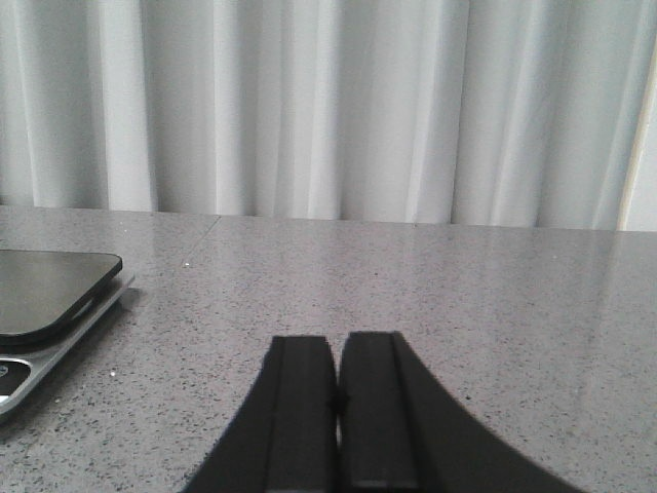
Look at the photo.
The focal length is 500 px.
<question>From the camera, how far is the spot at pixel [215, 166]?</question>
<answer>0.719 meters</answer>
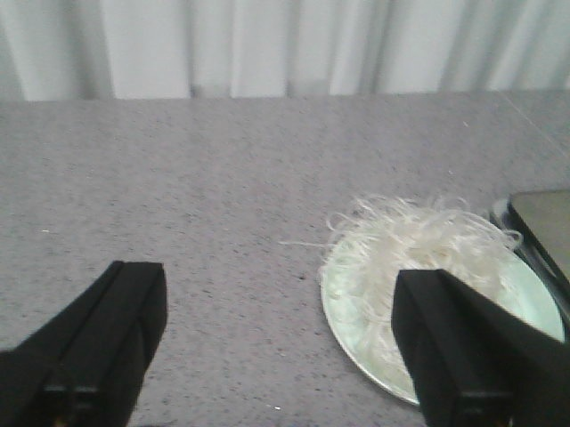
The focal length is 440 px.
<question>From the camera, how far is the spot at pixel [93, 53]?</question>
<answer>0.596 meters</answer>
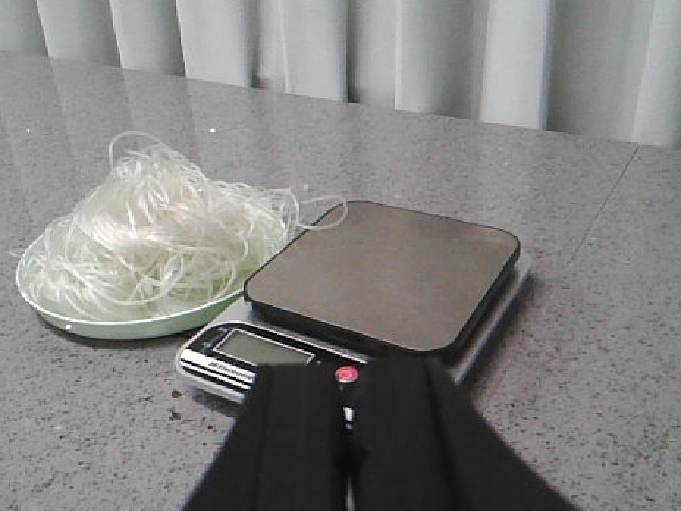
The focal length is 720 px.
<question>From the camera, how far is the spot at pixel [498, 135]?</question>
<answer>0.723 meters</answer>
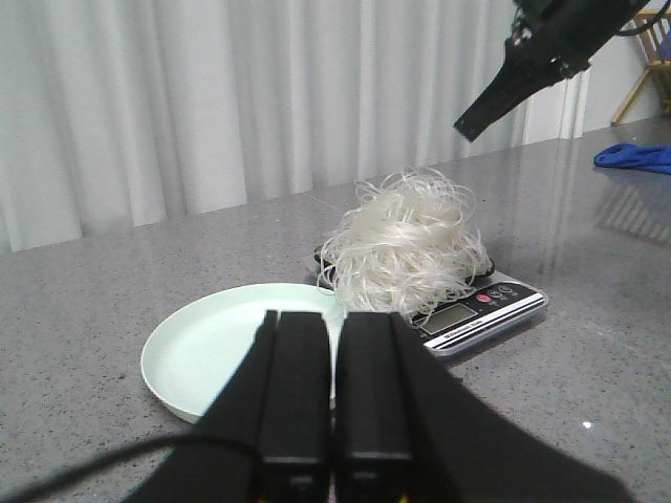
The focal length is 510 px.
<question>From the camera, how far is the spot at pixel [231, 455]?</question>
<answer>0.068 meters</answer>
